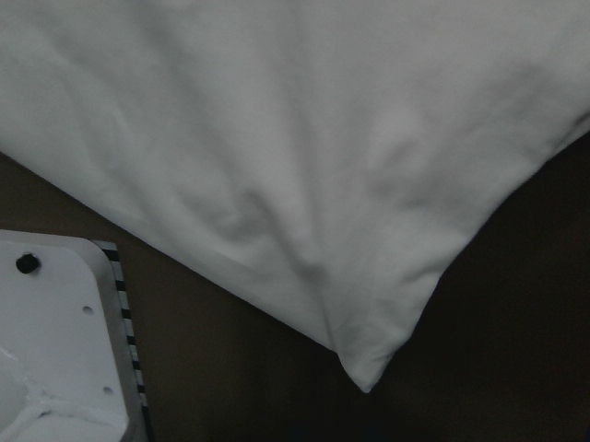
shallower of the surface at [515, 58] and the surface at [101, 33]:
The surface at [515, 58]
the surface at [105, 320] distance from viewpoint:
26 cm
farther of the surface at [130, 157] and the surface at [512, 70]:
The surface at [130, 157]
